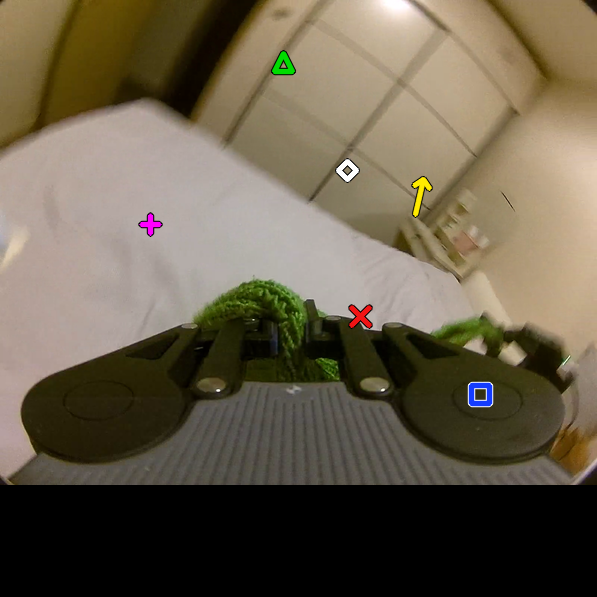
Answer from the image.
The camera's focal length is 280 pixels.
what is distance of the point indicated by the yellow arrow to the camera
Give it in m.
1.876 meters
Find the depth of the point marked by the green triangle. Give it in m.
1.487 meters
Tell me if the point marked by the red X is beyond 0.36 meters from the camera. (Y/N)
Y
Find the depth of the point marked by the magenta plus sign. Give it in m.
0.548 meters
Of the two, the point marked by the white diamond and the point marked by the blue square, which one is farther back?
the point marked by the white diamond
